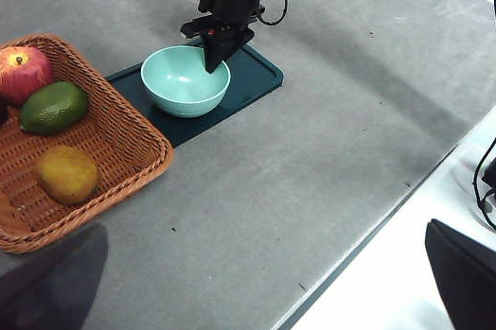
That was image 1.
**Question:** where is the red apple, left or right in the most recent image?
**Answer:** Left

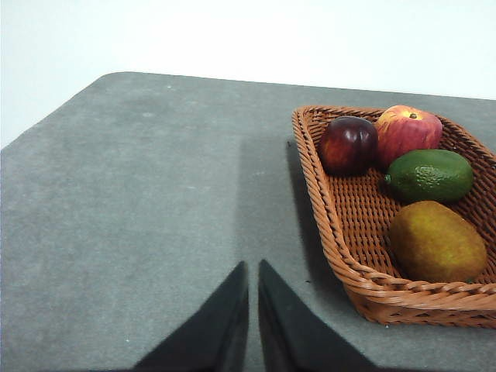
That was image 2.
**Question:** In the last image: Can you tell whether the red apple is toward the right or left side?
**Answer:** Right

